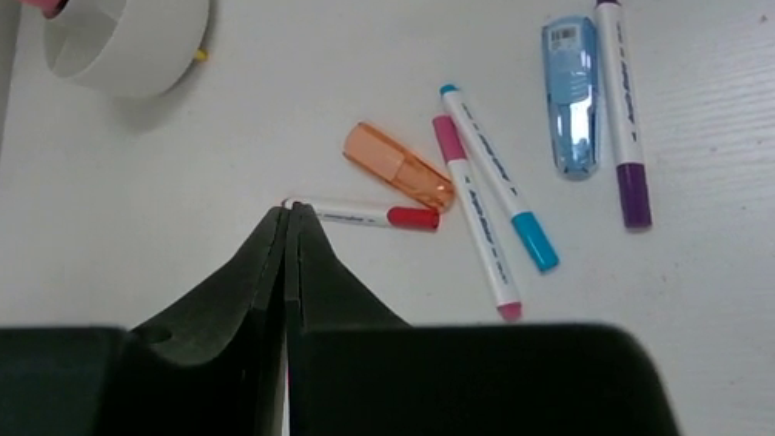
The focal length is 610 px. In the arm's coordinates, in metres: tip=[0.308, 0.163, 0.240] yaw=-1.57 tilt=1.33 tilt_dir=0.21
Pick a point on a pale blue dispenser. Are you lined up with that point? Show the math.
Pale blue dispenser: pixel (570, 94)
Going straight down, the gripper lands at: (591, 295)
Error right in the picture ≈ 0.012 m (measured in the arm's xy plane; from this camera angle, the point appears left of the landing spot)
Error up in the picture ≈ 0.101 m
Picture right, in the arm's axes = (cos(yaw), sin(yaw)) = (cos(-1.57), sin(-1.57)) = (0.001, -1.000)
Picture up, in the arm's axes = (-sin(yaw), cos(yaw)) = (1.000, 0.001)
Move = error right · picture right + error up · picture up = 0.012 · (0.001, -1.000) + 0.101 · (1.000, 0.001) = (0.101, -0.012) m
Goal = tip + move = (0.308, 0.163) + (0.101, -0.012) = (0.409, 0.151) m
Distance to move = √(0.101² + (-0.012)²) = 0.102 m
Lined up (within 0.02 m)? 0.102 ≥ 0.02, so no
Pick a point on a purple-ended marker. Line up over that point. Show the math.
Purple-ended marker: pixel (623, 111)
Going straight down, the gripper lands at: (591, 295)
Error right in the picture ≈ 0.034 m
Error up in the picture ≈ 0.086 m
Picture right, in the arm's axes = (cos(yaw), sin(yaw)) = (cos(-1.57), sin(-1.57)) = (0.001, -1.000)
Picture up, in the arm's axes = (-sin(yaw), cos(yaw)) = (1.000, 0.001)
Move = error right · picture right + error up · picture up = 0.034 · (0.001, -1.000) + 0.086 · (1.000, 0.001) = (0.086, -0.034) m
Goal = tip + move = (0.308, 0.163) + (0.086, -0.034) = (0.394, 0.129) m
Distance to move = √(0.086² + (-0.034)²) = 0.092 m
Lined up already (within 0.02 m)? 0.092 ≥ 0.02, so no
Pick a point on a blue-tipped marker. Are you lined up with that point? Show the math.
Blue-tipped marker: pixel (498, 177)
Going straight down, the gripper lands at: (591, 295)
Error right in the picture ≈ -0.036 m
Error up in the picture ≈ 0.067 m
Picture right, in the arm's axes = (cos(yaw), sin(yaw)) = (cos(-1.57), sin(-1.57)) = (0.001, -1.000)
Picture up, in the arm's axes = (-sin(yaw), cos(yaw)) = (1.000, 0.001)
Move = error right · picture right + error up · picture up = -0.036 · (0.001, -1.000) + 0.067 · (1.000, 0.001) = (0.067, 0.036) m
Goal = tip + move = (0.308, 0.163) + (0.067, 0.036) = (0.375, 0.199) m
Distance to move = √(0.067² + 0.036²) = 0.076 m
Lined up (within 0.02 m)? 0.076 ≥ 0.02, so no
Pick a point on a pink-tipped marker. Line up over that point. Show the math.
Pink-tipped marker: pixel (475, 213)
Going straight down, the gripper lands at: (591, 295)
Error right in the picture ≈ -0.053 m
Error up in the picture ≈ 0.050 m
Picture right, in the arm's axes = (cos(yaw), sin(yaw)) = (cos(-1.57), sin(-1.57)) = (0.001, -1.000)
Picture up, in the arm's axes = (-sin(yaw), cos(yaw)) = (1.000, 0.001)
Move = error right · picture right + error up · picture up = -0.053 · (0.001, -1.000) + 0.050 · (1.000, 0.001) = (0.050, 0.053) m
Goal = tip + move = (0.308, 0.163) + (0.050, 0.053) = (0.358, 0.216) m
Distance to move = √(0.050² + 0.053²) = 0.073 m
Lined up already (within 0.02 m)? 0.073 ≥ 0.02, so no
